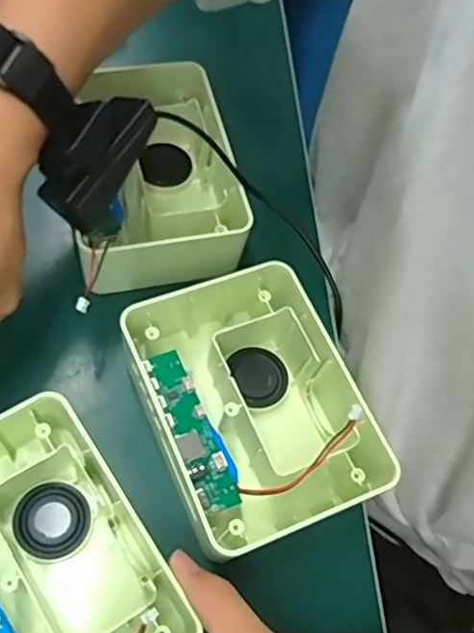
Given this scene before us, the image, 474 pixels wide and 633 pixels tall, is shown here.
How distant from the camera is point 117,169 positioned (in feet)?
1.019

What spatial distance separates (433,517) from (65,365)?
238mm

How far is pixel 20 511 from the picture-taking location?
0.979 feet

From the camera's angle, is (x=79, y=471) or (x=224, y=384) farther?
(x=224, y=384)

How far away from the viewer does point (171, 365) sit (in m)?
0.330

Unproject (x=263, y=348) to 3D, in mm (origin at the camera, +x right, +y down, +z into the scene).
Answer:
(16, 21, 373)

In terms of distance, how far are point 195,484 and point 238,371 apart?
8.3 cm

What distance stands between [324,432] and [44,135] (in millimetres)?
220

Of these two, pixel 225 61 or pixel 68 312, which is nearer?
pixel 68 312

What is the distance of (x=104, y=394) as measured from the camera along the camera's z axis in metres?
0.358

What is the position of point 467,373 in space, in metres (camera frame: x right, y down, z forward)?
(0.109, 0.028, 0.290)

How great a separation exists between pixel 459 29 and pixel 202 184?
0.225 m

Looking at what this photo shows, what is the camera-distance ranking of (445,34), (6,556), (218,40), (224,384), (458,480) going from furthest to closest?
(218,40) → (224,384) → (458,480) → (6,556) → (445,34)

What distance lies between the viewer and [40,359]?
1.152 feet

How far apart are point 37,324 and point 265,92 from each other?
0.253 metres

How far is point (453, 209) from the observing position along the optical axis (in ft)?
0.831

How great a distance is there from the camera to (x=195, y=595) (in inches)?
10.05

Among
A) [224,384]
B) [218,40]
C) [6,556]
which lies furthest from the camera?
[218,40]

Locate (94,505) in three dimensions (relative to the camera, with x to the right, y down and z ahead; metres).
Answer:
(-0.077, 0.101, 0.307)

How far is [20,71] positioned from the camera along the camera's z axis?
0.269 meters

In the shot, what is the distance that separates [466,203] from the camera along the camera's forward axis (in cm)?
24.7

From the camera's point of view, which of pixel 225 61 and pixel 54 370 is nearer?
pixel 54 370

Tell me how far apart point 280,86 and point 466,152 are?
268mm
